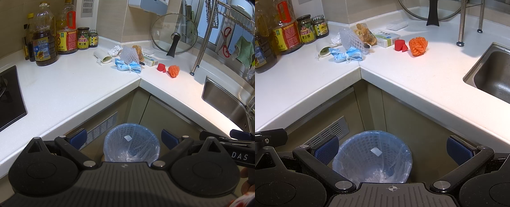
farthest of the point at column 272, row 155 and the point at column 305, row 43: The point at column 305, row 43
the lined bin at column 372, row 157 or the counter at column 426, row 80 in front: The counter
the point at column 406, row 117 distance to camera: 17.4 inches
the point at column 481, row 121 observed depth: 10.3 inches
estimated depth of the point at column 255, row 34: 17.0 inches
